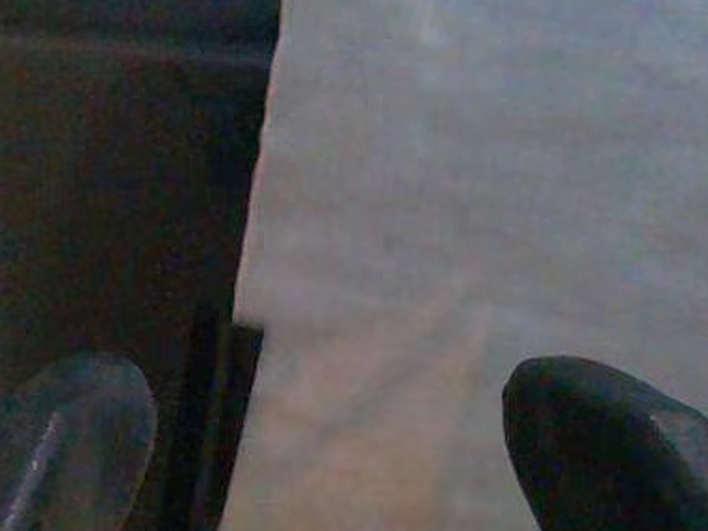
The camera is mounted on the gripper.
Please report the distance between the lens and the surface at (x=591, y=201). 6.7 inches
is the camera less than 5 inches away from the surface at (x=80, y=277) No
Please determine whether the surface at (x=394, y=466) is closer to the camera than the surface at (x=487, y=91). No
